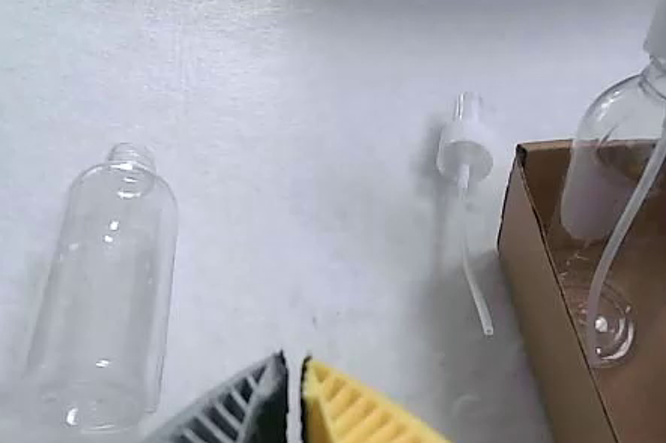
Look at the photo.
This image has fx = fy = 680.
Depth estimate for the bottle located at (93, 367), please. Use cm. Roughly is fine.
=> 24cm
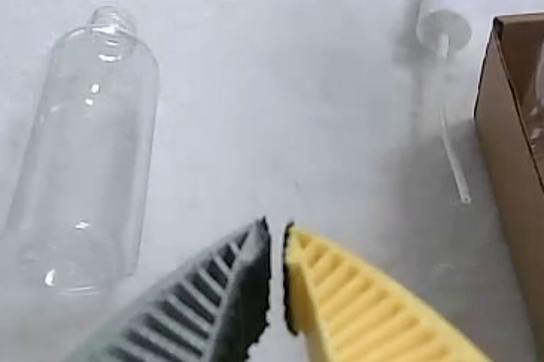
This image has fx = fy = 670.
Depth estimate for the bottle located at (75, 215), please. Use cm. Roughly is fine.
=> 24cm
